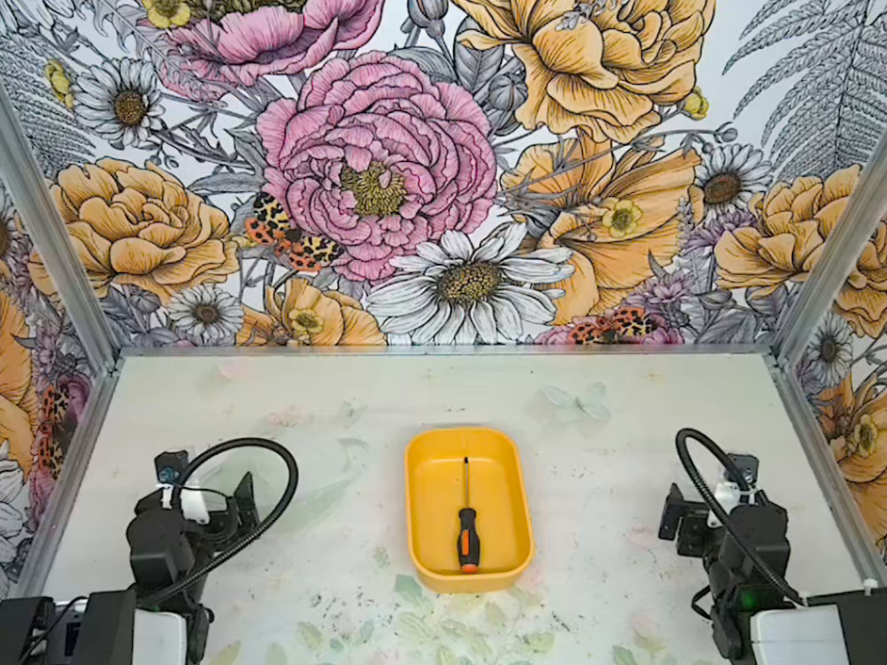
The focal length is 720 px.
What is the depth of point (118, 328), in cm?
124.6
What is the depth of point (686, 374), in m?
1.228
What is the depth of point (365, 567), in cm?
98.4
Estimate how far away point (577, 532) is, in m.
1.030
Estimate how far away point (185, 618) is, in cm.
70.4
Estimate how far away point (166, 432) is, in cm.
111.8
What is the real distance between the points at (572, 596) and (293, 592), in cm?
37.1
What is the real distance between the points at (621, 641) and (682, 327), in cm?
59.7
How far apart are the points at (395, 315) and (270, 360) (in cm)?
22.9
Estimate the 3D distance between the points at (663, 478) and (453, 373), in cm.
38.1
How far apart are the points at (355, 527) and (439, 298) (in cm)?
41.2
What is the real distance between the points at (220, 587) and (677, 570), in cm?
62.1
